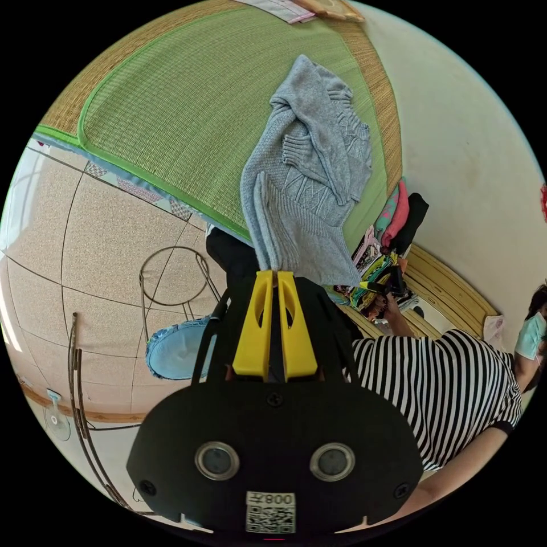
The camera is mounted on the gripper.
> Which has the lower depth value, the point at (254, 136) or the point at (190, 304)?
the point at (254, 136)
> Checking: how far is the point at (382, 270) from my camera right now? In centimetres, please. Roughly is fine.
65 cm
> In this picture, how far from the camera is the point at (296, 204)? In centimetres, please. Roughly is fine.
30 cm
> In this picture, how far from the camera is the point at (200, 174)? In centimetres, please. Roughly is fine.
18 cm
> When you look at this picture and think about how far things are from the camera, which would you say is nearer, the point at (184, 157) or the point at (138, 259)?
the point at (184, 157)
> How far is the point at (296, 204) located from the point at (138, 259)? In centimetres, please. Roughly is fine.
67 cm
